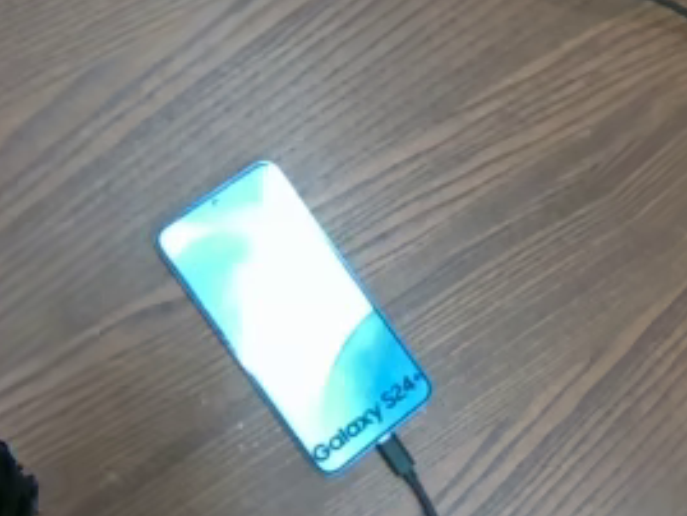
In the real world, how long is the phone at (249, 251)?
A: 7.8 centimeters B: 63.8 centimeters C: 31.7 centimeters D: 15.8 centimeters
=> D
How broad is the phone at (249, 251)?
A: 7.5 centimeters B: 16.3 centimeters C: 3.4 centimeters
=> A
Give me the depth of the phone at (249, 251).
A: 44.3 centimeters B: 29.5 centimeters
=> A
